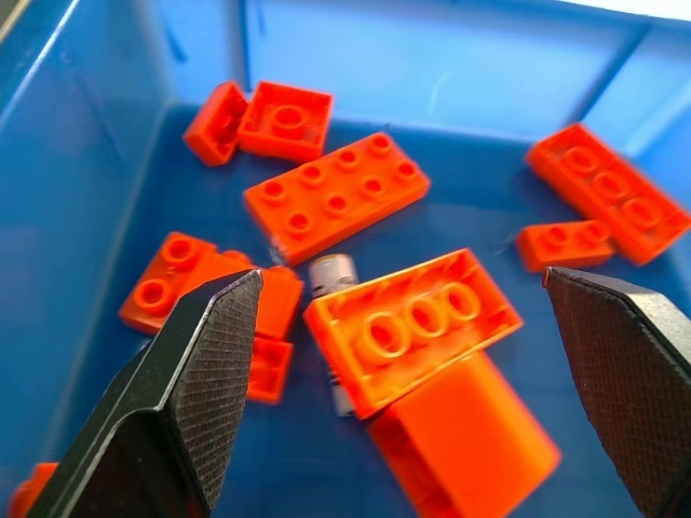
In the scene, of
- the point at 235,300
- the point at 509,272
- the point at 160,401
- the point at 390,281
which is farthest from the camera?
the point at 509,272

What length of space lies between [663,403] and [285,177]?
12.9cm

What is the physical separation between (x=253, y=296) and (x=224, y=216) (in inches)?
2.55

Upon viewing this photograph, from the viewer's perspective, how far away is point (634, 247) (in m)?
0.167

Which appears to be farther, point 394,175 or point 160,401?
point 394,175

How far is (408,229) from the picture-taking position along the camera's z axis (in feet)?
0.539

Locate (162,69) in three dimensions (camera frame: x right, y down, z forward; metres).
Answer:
(-0.071, -0.076, 0.169)

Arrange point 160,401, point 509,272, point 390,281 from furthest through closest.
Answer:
point 509,272 > point 390,281 > point 160,401

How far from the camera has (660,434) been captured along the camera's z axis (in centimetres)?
6.4

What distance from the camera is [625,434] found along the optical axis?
72 millimetres

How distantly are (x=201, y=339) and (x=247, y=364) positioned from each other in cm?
2.8

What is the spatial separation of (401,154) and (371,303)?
0.239 ft

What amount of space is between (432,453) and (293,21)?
153mm

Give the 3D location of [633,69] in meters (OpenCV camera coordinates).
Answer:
(0.122, -0.079, 0.175)

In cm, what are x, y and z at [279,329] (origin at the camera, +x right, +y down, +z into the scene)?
(-1.8, 2.1, 12.7)

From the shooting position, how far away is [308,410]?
0.125 m

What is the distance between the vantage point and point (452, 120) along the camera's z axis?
192mm

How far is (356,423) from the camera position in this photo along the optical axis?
126 mm

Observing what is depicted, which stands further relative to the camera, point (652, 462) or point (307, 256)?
point (307, 256)

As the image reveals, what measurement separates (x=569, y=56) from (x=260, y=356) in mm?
169

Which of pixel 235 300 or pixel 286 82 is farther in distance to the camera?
pixel 286 82

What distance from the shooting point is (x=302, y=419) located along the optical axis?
0.406 feet

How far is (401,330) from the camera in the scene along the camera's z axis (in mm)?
120
